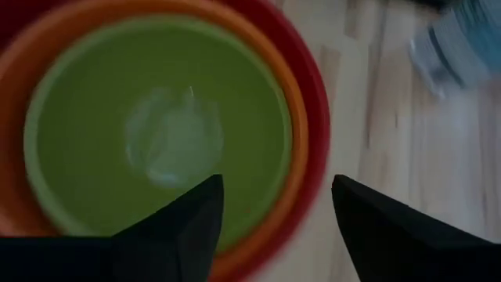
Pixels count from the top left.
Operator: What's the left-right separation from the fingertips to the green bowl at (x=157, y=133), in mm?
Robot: Left 98 millimeters
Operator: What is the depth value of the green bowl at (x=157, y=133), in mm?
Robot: Approx. 235 millimeters
